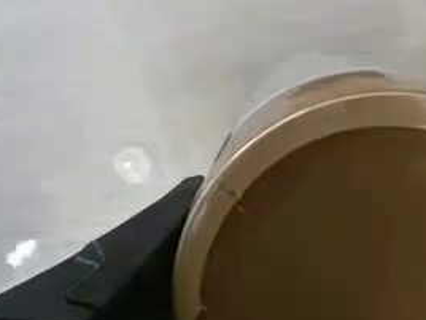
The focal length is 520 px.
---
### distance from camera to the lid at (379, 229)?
7.1cm

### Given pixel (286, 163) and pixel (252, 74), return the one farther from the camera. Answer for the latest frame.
Pixel (252, 74)

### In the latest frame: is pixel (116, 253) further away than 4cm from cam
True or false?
True

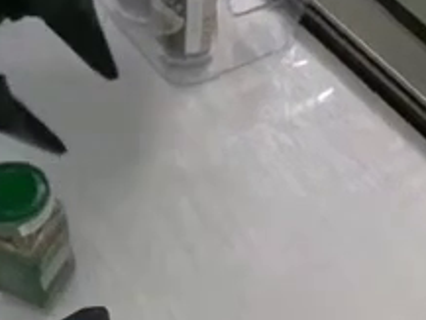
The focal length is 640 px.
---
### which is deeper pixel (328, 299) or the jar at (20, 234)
Pixel (328, 299)

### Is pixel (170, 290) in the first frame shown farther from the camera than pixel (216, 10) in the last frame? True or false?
False

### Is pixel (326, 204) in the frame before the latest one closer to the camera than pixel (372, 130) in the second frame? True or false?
True

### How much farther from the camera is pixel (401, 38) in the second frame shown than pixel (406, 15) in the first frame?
191.9cm

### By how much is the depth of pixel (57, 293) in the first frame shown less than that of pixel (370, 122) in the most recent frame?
51.5cm

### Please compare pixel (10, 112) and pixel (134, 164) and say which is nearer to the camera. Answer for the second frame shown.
Pixel (10, 112)

